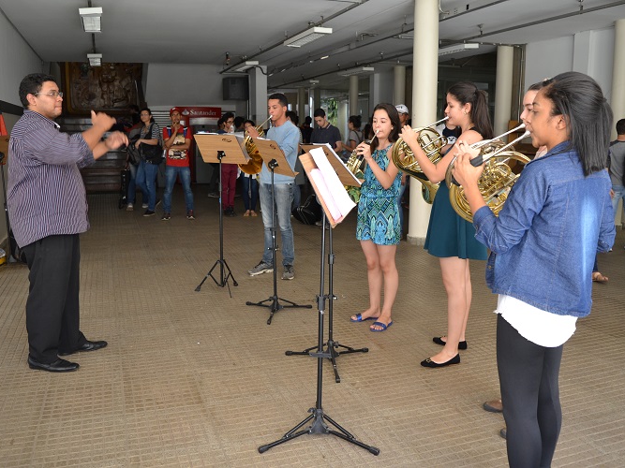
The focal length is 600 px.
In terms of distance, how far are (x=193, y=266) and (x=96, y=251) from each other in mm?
1495

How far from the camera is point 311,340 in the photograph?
417cm

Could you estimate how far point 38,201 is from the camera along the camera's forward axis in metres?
3.44

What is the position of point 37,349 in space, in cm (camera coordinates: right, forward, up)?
(-165, 357, -69)

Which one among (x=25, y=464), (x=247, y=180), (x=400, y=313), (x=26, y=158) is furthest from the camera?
(x=247, y=180)

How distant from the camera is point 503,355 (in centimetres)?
206

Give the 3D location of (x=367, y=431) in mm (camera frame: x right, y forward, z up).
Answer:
(266, 2922, -955)

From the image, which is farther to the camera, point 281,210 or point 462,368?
point 281,210

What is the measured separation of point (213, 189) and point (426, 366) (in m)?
9.86

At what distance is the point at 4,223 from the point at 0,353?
14.0ft

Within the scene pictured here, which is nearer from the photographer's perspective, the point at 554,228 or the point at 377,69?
the point at 554,228

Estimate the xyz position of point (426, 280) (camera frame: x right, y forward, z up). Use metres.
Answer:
(1.08, 5.74, -0.44)

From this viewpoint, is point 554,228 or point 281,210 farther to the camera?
point 281,210

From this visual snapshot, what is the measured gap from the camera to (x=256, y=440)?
2.82 metres

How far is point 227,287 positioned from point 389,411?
2666mm

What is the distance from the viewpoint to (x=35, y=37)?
34.3 ft

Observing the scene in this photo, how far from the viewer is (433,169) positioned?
10.6 feet

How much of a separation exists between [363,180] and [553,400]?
2285 mm

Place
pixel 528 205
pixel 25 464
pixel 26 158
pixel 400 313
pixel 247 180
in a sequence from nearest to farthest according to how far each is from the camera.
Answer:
pixel 528 205 → pixel 25 464 → pixel 26 158 → pixel 400 313 → pixel 247 180

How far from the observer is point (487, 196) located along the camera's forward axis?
2.80m

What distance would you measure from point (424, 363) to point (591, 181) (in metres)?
2.04

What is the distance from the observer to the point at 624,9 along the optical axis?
28.0 ft

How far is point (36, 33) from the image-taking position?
10033 millimetres
